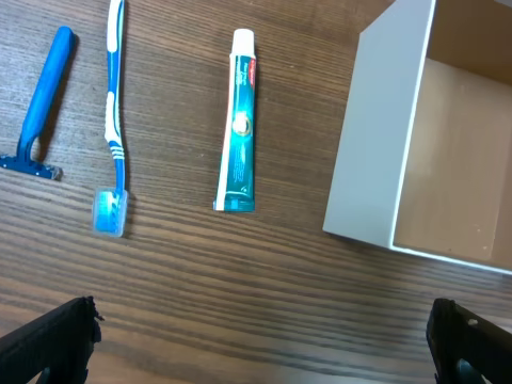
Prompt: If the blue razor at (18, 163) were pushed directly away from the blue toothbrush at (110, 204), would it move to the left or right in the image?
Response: left

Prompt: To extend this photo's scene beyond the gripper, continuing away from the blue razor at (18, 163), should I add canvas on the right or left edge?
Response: right

